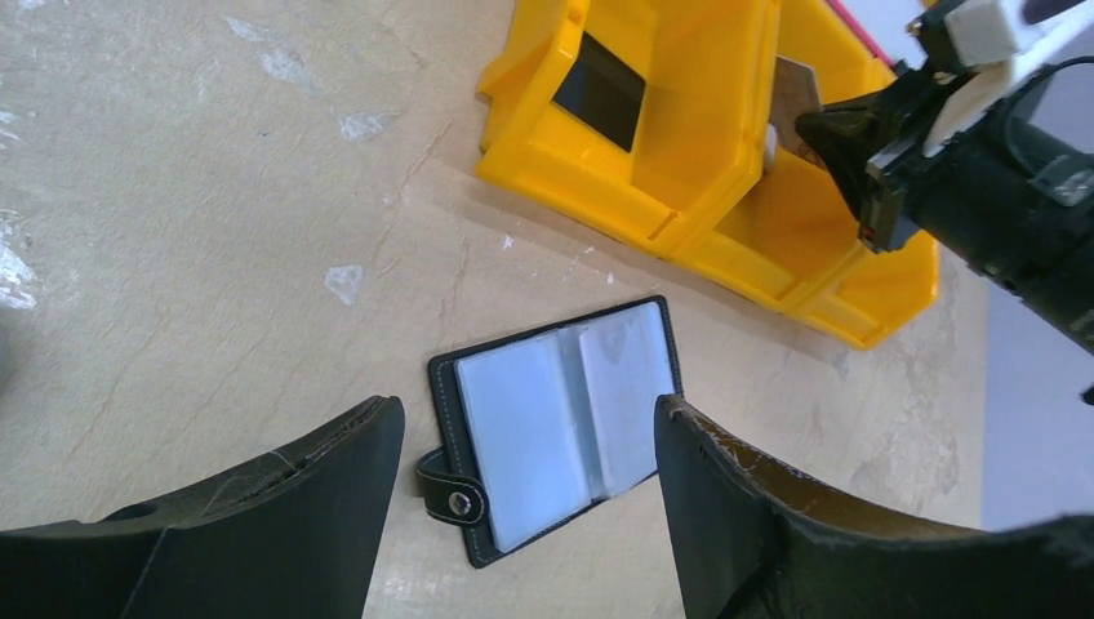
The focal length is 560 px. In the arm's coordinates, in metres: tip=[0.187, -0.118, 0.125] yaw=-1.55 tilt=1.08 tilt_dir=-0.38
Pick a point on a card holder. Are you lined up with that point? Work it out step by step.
Card holder: at (545, 393)
Where the gripper would land if lowered straight down: (379, 396)
Gap right in the image: about 0.082 m
Gap up in the image: about 0.000 m
Image right, in the arm's axes = (cos(yaw), sin(yaw)) = (cos(-1.55), sin(-1.55)) = (0.021, -1.000)
Image up, in the arm's axes = (-sin(yaw), cos(yaw)) = (1.000, 0.021)
Move = gap right * image right + gap up * image up = 0.082 * (0.021, -1.000) + 0.000 * (1.000, 0.021) = (0.002, -0.082) m
Target = tip + move = (0.187, -0.118) + (0.002, -0.082) = (0.189, -0.200) m
Distance to move = sqrt(0.002^2 + (-0.082)^2) = 0.082 m
Lined up (within 0.02 m)? 0.082 >= 0.02, so no
